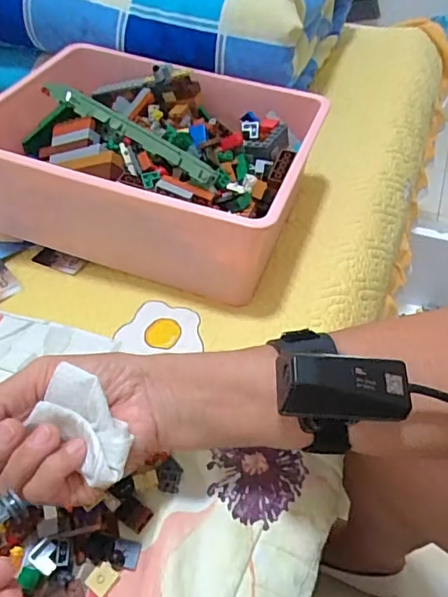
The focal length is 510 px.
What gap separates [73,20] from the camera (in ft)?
1.997

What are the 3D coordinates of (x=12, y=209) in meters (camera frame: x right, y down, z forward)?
(-0.205, -0.086, 0.493)

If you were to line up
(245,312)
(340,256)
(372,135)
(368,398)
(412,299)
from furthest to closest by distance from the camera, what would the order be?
(412,299) > (372,135) > (340,256) > (245,312) > (368,398)

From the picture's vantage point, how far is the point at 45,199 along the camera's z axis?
45.9 cm

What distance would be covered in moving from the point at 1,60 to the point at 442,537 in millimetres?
725

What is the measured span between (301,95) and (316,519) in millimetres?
417

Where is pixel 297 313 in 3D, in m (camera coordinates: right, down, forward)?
(0.066, 0.013, 0.462)

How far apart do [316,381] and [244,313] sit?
0.218 m

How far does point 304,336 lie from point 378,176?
385 mm

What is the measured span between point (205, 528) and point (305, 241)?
12.58 inches

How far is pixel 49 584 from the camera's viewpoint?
0.993 ft

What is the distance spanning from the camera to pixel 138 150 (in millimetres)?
465

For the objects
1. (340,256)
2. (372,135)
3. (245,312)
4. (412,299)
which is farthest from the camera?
(412,299)

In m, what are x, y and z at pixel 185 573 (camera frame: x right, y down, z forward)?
(-0.023, 0.164, 0.299)

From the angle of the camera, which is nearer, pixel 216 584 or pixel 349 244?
pixel 216 584

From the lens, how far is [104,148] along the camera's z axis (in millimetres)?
469

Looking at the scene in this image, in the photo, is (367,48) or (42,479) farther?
(367,48)

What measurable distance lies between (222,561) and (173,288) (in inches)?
10.03

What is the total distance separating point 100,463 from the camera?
26.9 cm

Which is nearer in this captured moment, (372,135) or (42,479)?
(42,479)

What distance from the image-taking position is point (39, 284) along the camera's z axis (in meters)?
0.500

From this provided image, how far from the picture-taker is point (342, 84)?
30.97 inches

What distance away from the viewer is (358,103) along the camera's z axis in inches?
29.68
